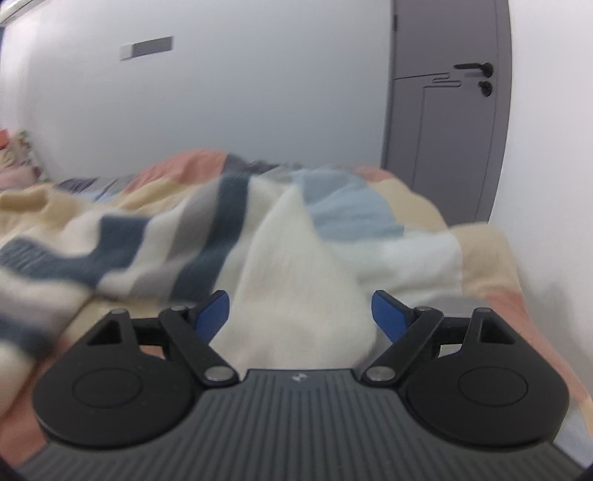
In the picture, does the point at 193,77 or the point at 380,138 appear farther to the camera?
the point at 380,138

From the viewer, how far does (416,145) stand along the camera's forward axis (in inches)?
49.32

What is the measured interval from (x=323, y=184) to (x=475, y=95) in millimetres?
723

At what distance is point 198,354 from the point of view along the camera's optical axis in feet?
0.208

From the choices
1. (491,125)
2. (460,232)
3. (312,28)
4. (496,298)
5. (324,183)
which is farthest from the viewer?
(312,28)

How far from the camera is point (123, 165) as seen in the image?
4.632 ft

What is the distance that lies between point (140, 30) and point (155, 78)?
369 mm

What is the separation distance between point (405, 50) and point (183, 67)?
123.8cm

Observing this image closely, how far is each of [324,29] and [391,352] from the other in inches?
65.31

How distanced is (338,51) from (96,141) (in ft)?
5.183

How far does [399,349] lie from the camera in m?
0.066

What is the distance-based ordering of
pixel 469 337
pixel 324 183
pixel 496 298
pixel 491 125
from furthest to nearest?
pixel 491 125 → pixel 324 183 → pixel 496 298 → pixel 469 337

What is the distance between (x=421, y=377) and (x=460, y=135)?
108.2cm

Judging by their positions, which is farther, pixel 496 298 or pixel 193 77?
pixel 193 77

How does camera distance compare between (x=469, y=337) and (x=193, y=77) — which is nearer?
(x=469, y=337)

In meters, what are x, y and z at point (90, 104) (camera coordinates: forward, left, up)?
(1.206, 1.341, 0.794)

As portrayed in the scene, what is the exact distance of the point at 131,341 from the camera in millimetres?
63

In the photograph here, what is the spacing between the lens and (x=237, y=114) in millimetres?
1403

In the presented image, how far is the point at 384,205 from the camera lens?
1.514ft

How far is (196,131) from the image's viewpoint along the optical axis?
1407 millimetres

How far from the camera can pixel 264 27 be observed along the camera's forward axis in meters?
1.205

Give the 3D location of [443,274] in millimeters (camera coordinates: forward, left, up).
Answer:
(245, -140, -45)

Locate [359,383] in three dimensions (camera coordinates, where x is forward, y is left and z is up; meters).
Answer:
(0.054, -0.013, -0.035)
